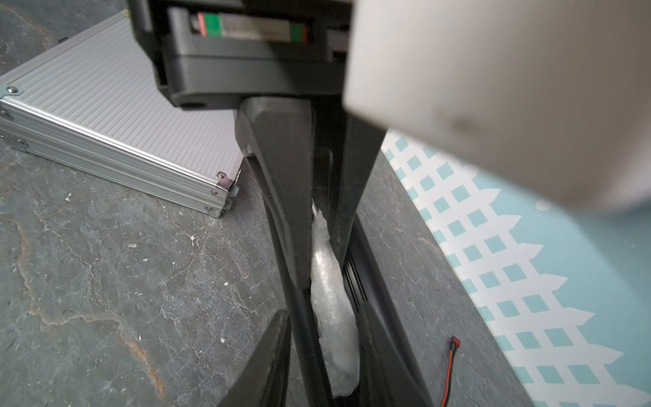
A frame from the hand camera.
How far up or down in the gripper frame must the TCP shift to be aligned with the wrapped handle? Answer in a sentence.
Offset is 0.005 m up.

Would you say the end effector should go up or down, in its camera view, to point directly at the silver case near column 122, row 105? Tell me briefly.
Needs to go up.

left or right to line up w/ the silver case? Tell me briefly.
From what I can see, left.

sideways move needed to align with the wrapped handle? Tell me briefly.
0.005 m right, more or less.

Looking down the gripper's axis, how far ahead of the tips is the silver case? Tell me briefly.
0.190 m.

